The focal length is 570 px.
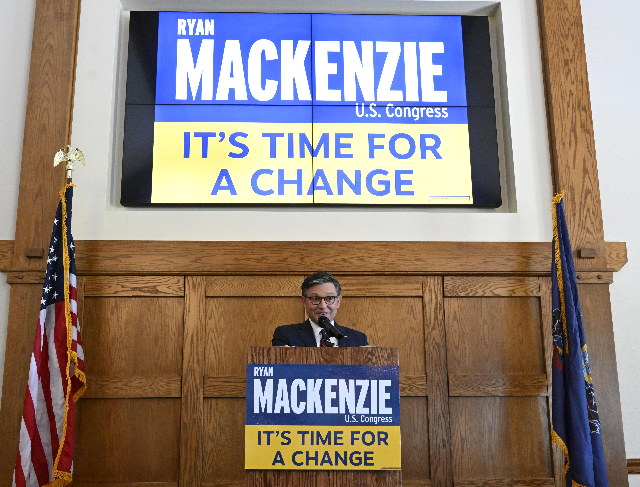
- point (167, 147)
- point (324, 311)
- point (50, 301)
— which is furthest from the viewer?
point (167, 147)

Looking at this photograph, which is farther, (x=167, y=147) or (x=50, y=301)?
(x=167, y=147)

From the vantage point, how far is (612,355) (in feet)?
12.0

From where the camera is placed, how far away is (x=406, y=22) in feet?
13.9

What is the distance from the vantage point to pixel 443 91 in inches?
162

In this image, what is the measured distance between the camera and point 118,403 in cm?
350

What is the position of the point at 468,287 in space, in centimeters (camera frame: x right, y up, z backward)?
(98, -29, -373)

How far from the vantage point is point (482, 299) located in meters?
3.73

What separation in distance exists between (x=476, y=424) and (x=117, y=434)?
2.21 metres

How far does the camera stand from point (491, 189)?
13.0 feet

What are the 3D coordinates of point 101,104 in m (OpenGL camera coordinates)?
(-1.50, 0.96, -3.90)

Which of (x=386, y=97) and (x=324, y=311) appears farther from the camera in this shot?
(x=386, y=97)

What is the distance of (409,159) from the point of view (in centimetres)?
400

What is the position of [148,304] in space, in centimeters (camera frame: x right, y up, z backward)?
(-111, -39, -364)

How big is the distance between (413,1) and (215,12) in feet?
4.79

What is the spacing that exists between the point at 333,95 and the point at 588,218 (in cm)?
196

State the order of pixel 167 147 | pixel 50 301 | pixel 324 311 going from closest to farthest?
1. pixel 324 311
2. pixel 50 301
3. pixel 167 147

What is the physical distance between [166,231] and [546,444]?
2.79 m

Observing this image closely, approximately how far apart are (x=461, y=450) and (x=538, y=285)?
1.19 metres

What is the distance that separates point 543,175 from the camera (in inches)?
155

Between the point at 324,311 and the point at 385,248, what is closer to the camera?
the point at 324,311

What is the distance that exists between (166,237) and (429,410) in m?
2.03

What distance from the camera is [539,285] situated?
376cm
